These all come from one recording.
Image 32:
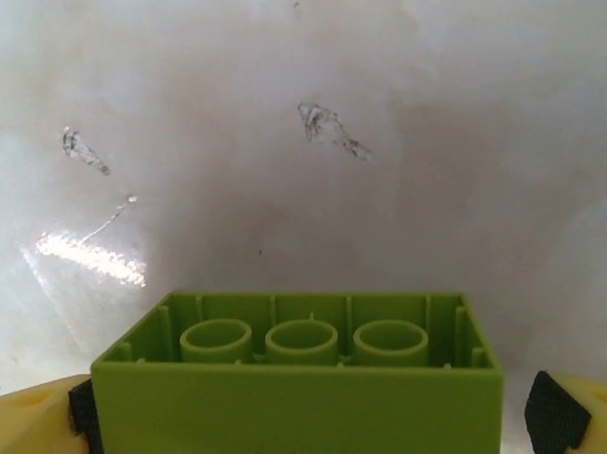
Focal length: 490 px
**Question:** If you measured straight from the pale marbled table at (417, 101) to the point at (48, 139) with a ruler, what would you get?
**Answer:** 3.0 in

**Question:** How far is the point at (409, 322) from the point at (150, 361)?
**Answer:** 2.0 in

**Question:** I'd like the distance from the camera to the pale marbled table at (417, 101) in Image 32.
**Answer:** 3.6 in

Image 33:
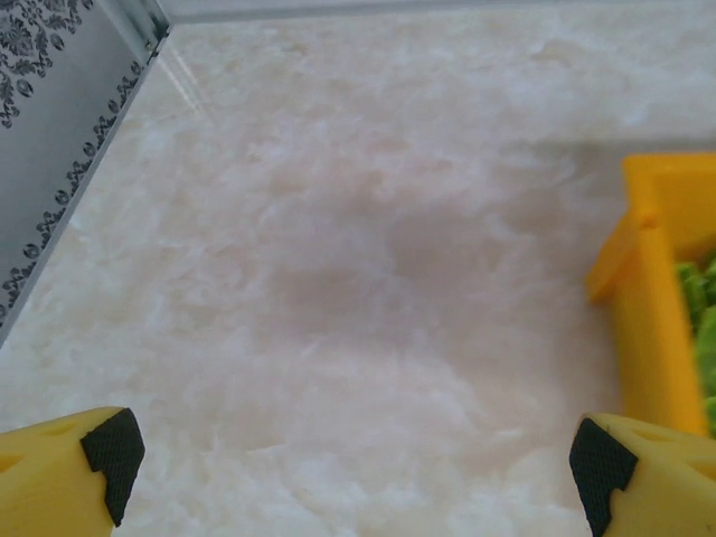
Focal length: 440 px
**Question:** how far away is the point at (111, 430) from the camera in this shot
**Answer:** 3.3 in

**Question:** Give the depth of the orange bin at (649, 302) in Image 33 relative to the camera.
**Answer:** 6.5 in

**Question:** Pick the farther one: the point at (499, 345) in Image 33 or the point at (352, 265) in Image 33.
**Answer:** the point at (352, 265) in Image 33

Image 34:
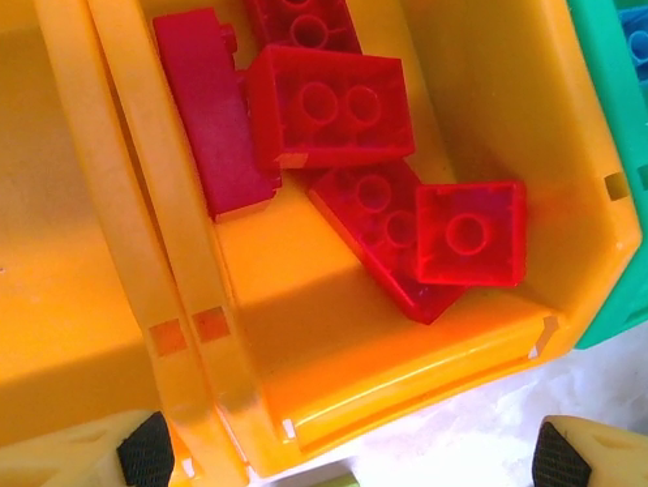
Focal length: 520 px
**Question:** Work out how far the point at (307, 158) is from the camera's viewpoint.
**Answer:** 6.2 in

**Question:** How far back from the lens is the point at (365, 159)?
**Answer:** 6.6 in

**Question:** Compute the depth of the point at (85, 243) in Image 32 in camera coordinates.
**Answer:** 4.2 in

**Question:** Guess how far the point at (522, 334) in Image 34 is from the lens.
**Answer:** 6.6 in

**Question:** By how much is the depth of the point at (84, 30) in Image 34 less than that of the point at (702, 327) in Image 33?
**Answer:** 3.5 in

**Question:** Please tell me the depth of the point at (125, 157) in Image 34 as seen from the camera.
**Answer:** 4.5 in

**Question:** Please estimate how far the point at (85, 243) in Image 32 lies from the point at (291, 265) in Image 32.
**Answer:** 1.8 in

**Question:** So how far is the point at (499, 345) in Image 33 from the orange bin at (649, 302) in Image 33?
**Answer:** 3.5 in

